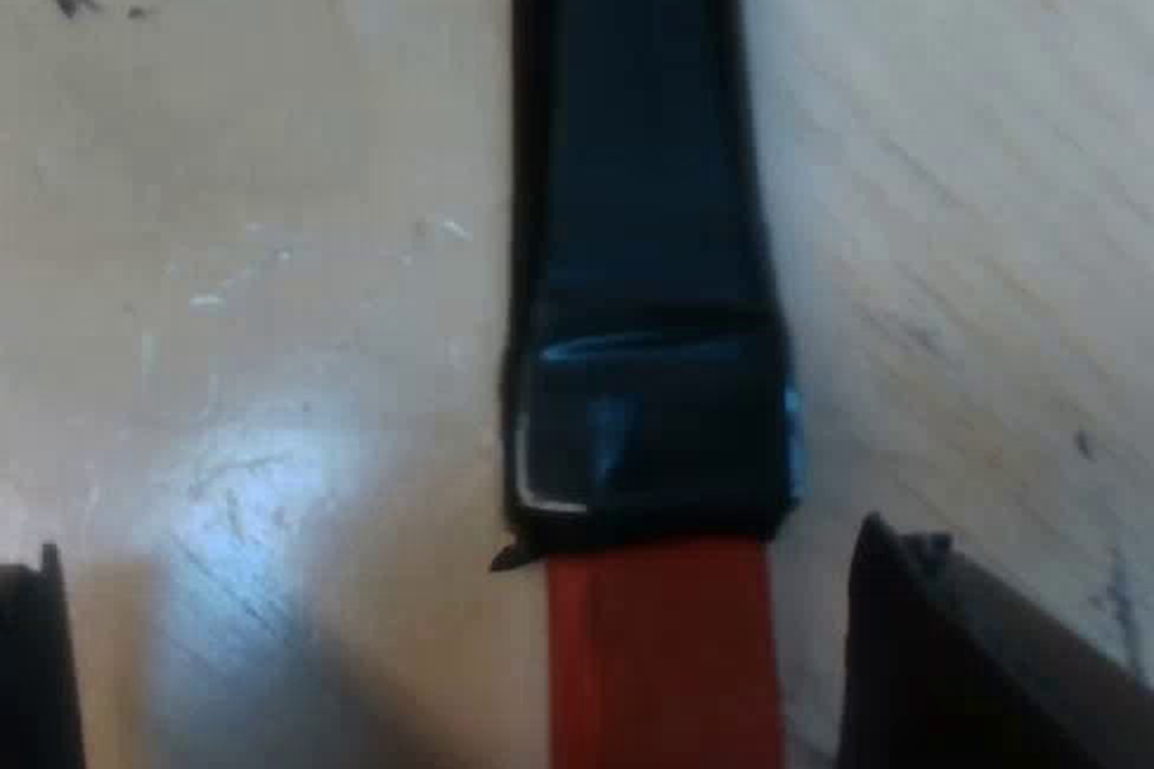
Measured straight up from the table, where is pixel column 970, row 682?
Its height is 5 centimetres.
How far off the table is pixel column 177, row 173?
It's 0 centimetres up.
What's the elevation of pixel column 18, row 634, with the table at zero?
It's 4 centimetres up.
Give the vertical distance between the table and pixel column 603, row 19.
It's 2 centimetres up.
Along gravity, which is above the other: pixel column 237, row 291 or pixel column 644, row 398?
It's pixel column 644, row 398.
